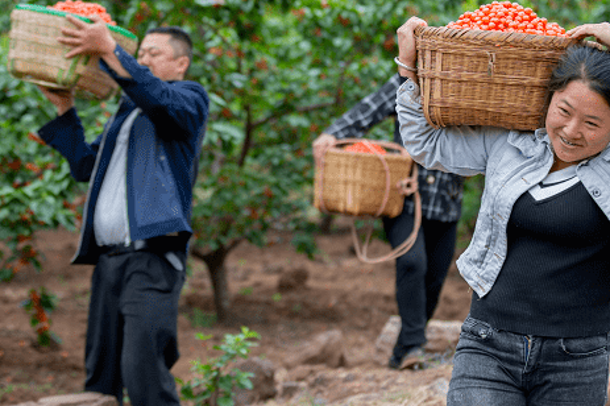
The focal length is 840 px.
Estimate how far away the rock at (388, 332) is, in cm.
571.1
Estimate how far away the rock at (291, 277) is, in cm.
827.3
